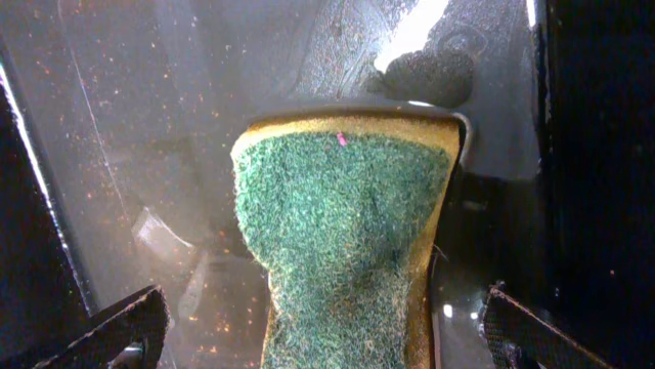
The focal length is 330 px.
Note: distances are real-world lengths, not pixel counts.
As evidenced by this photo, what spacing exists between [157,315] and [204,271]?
0.104 ft

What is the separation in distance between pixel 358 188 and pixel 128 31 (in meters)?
0.089

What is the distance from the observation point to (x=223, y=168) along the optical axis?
0.109 m

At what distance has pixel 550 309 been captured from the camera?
9.5 cm

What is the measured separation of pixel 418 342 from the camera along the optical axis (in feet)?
0.331

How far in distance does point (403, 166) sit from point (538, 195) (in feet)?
0.122

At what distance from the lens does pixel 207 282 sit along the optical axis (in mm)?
123

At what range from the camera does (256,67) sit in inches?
3.89

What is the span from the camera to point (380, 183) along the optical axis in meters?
0.091

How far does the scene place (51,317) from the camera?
0.130 meters

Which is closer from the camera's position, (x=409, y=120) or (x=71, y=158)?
(x=409, y=120)

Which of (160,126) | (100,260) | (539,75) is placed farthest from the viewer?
(100,260)

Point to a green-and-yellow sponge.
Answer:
(343, 236)

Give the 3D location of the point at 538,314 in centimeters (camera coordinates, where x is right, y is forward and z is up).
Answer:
(4.8, 7.4, -2.9)

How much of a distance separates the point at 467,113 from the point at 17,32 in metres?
0.152

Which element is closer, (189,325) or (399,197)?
(399,197)

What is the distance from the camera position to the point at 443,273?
0.328ft

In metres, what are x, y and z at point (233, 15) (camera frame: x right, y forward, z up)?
(-0.026, 0.096, 0.049)
